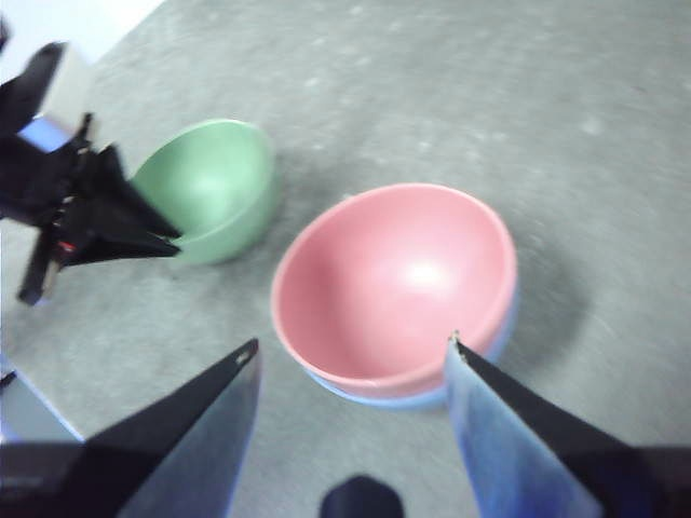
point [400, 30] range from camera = 0.587 m
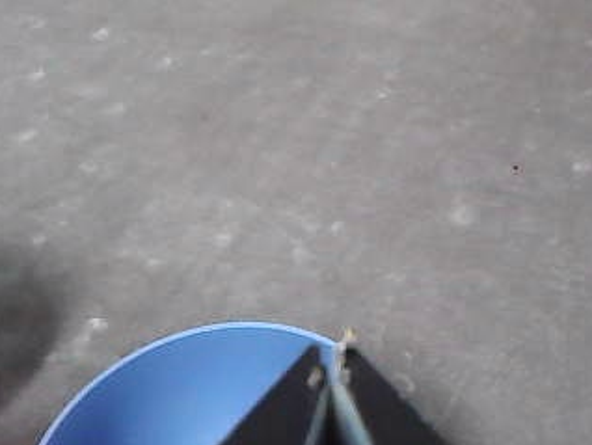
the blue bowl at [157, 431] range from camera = 0.376 m
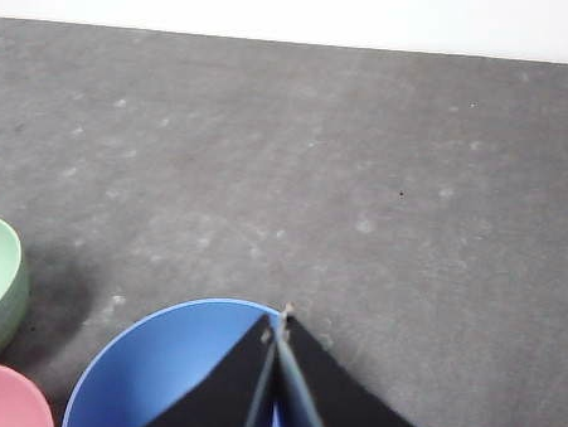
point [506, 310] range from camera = 0.425 m
